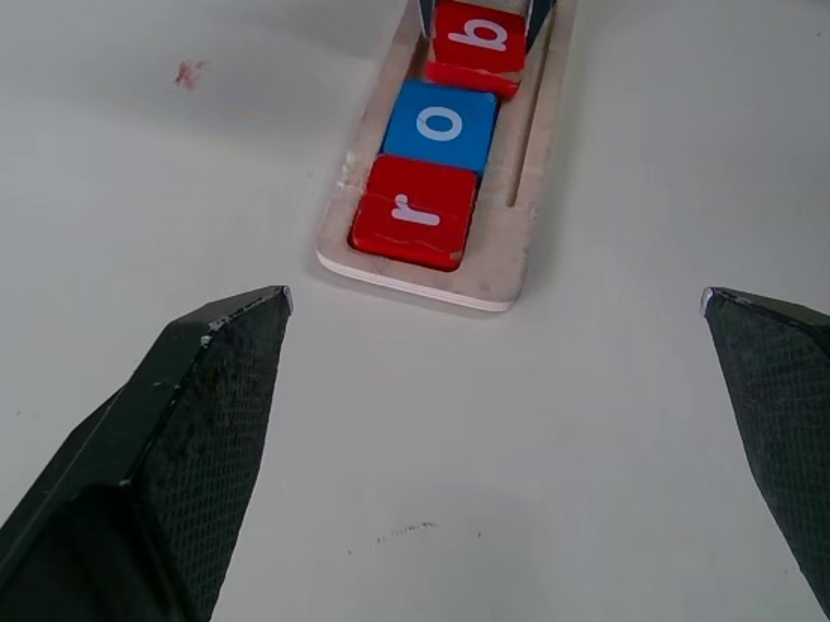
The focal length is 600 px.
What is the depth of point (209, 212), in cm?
17.0
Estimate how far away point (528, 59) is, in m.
0.203
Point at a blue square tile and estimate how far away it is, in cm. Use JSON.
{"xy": [439, 125], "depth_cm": 18.2}
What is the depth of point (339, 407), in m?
0.149
